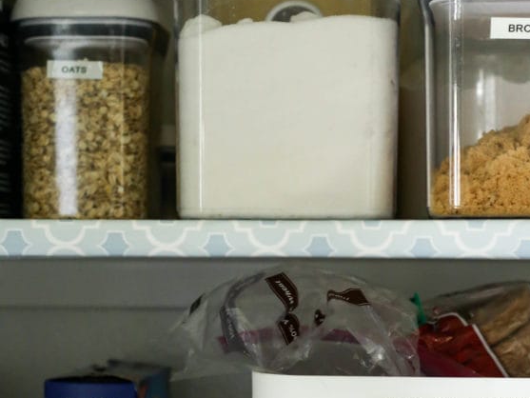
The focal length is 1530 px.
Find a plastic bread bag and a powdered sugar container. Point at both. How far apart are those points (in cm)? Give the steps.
Plastic bread bag: at (300, 327), depth ≈ 108.3 cm
Powdered sugar container: at (291, 51), depth ≈ 100.2 cm
Difference across the image ≈ 18.1 cm
Depth difference = 108.3 - 100.2 = 8.1 cm
Straight-line distance = sqrt(difference across the image^2 + depth difference^2) = sqrt(18.1^2 + 8.1^2) = 19.8 cm
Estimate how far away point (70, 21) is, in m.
1.051
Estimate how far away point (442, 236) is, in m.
0.972
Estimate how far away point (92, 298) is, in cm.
130.4
